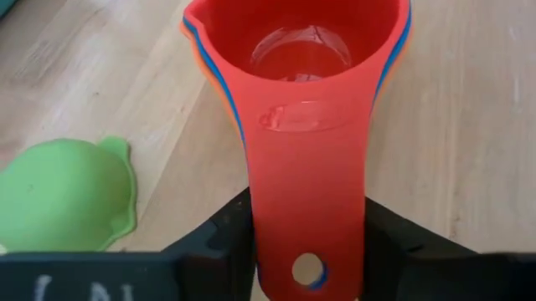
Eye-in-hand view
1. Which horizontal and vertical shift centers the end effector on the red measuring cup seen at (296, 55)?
Right: 0.3 cm, then up: 5.5 cm.
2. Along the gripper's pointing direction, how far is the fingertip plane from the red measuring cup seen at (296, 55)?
4.5 cm.
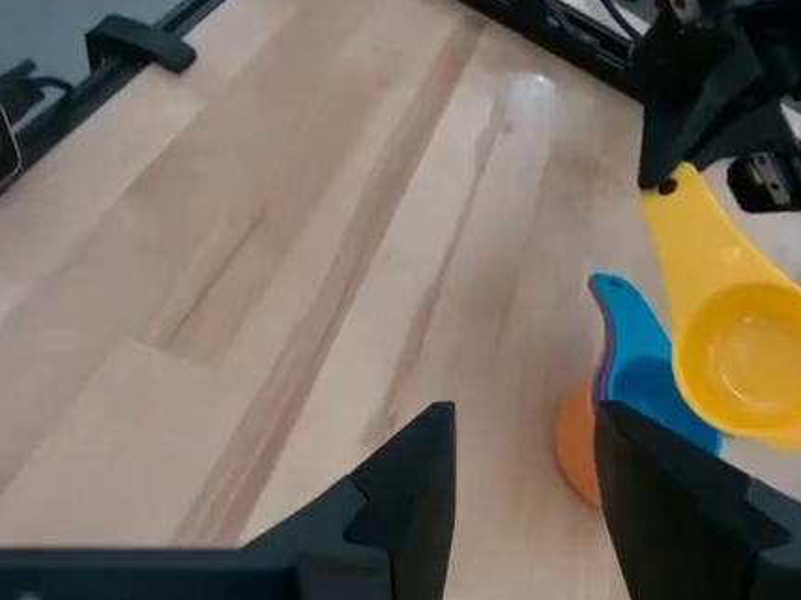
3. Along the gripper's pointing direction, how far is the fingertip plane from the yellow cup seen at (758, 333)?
13.5 cm.
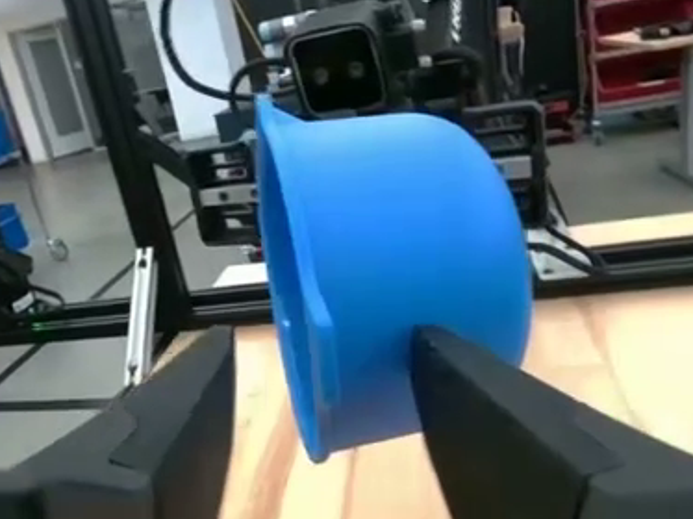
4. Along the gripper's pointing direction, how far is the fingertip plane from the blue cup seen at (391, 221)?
0.6 cm.
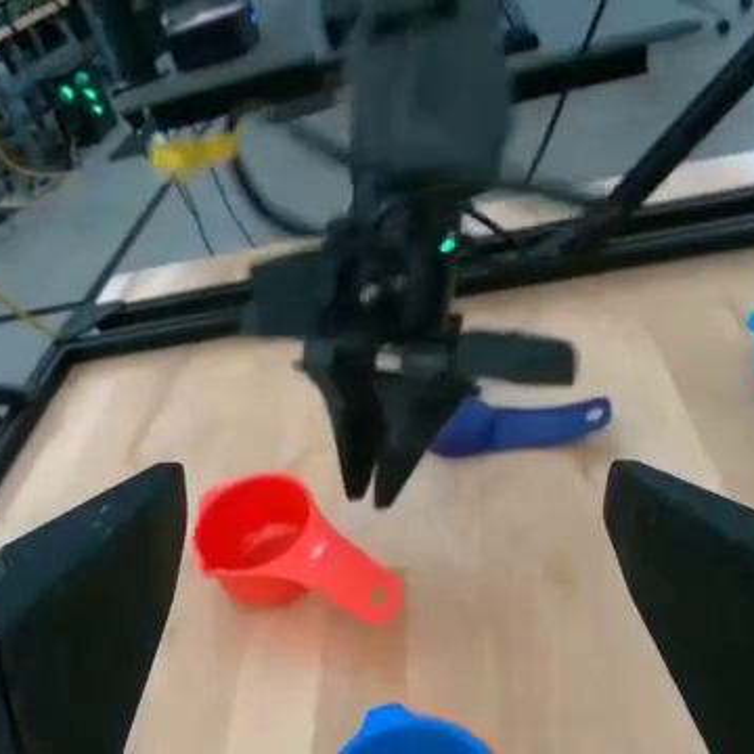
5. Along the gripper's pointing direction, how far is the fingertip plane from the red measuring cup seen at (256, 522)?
27.9 cm.
